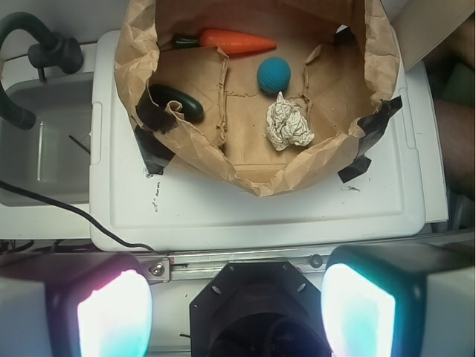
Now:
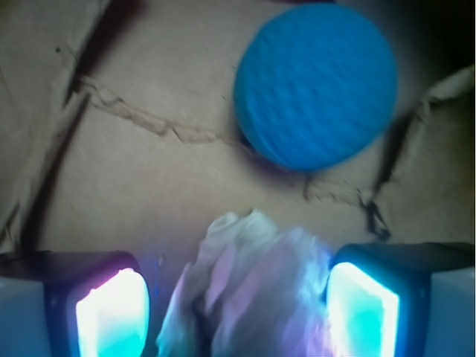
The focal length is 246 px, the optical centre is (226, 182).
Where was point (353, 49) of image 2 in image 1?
[276, 65]
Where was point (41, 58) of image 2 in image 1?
[214, 89]
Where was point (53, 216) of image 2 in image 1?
[228, 120]
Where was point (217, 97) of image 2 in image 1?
[254, 84]
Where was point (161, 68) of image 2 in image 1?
[239, 82]
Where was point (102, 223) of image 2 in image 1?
[239, 119]
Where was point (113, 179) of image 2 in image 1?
[238, 109]
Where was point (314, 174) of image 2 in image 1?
[284, 94]
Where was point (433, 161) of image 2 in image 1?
[319, 78]
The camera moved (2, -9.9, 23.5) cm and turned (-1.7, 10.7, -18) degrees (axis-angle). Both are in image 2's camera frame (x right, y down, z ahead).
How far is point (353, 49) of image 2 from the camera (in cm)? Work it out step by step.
Same point in image 1: (276, 65)
Lens distortion: too large to triangulate
Estimated depth ≈ 4.8 cm
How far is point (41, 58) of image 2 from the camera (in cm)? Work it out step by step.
Same point in image 1: (214, 89)
Lens distortion: too large to triangulate
Estimated depth ≈ 6.3 cm
